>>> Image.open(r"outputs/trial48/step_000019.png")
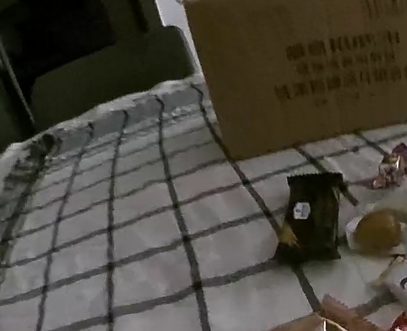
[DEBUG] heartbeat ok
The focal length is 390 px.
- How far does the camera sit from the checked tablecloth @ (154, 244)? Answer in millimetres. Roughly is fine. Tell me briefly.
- About 277 millimetres from the camera.
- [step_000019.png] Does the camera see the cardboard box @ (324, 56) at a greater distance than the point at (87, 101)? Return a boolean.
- False
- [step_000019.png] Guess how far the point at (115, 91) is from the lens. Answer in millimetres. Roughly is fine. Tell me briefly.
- I'd say 784 millimetres.
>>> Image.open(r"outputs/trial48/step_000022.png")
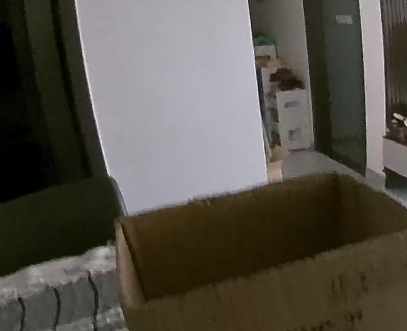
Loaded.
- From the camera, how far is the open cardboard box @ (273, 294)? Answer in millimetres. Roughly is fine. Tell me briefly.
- Its depth is about 236 millimetres.
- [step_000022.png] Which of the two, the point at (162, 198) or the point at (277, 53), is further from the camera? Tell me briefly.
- The point at (277, 53) sits farther back.
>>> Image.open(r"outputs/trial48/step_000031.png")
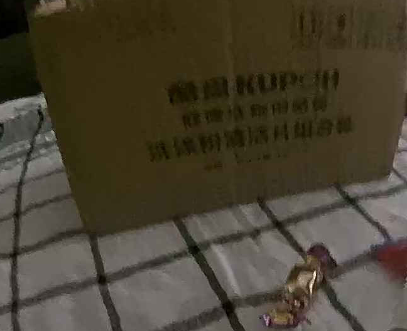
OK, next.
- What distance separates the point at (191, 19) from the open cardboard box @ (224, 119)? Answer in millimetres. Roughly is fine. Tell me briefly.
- Roughly 63 millimetres.
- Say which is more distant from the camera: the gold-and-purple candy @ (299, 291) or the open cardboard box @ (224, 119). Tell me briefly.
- The open cardboard box.
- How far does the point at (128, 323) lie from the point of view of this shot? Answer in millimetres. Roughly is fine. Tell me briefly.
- I'd say 187 millimetres.
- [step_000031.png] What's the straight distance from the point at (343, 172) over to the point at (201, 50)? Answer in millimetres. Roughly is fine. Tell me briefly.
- ~137 millimetres
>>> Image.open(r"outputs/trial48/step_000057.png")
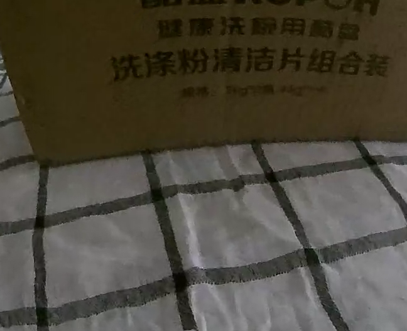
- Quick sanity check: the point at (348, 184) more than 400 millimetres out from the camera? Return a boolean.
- False
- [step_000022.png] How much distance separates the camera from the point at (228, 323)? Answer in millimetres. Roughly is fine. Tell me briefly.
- Estimated at 236 millimetres.
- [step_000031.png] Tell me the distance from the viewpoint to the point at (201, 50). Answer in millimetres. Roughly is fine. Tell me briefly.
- Approximately 201 millimetres.
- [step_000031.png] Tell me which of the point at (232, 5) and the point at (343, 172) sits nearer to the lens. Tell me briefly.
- Should be the point at (232, 5).
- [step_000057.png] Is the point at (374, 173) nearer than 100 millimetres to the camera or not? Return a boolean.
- False
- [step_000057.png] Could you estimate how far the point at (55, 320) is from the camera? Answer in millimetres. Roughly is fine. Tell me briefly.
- It's 134 millimetres away.
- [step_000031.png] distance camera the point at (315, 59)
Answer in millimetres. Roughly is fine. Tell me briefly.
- Close to 216 millimetres.
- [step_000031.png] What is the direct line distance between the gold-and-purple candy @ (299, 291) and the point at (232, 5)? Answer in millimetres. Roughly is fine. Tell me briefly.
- Estimated: 150 millimetres.
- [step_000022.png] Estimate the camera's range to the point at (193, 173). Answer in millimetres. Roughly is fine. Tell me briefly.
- About 1459 millimetres from the camera.
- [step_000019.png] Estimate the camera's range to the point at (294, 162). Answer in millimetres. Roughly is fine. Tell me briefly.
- Roughly 322 millimetres.
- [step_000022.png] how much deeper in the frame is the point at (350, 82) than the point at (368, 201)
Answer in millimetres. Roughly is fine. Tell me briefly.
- 2545 millimetres behind.
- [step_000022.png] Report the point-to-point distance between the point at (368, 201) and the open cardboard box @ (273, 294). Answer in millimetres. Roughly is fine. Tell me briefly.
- About 160 millimetres, straight-line.
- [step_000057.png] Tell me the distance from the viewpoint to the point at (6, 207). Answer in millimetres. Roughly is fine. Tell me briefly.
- It's about 185 millimetres away.
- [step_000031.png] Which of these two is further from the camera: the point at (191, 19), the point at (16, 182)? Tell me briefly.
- The farther one is the point at (16, 182).
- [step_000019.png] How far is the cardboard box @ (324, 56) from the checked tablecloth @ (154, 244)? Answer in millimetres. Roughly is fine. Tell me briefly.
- It's about 203 millimetres.
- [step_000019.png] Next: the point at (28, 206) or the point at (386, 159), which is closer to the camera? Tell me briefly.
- The point at (386, 159) is closest.
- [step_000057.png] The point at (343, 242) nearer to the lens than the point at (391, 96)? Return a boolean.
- True
